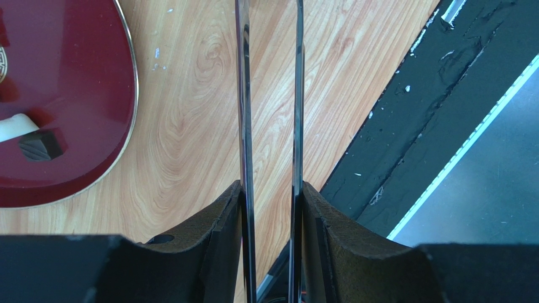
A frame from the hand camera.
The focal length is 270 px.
Question: Would turning the camera right swing it away from or toward the red plate located at (68, 85)?
Answer: away from

Question: If the dark cube located at (38, 142) were shoved to the right across the picture, would it head toward the middle or the edge?
Answer: the middle

Question: To turn away from the dark cube located at (38, 142), should the wrist camera pan right or left?
Answer: right

Question: If the red plate located at (68, 85) slid sideways at a constant speed, which way, left or right, would get it out of the photo later?
Answer: right

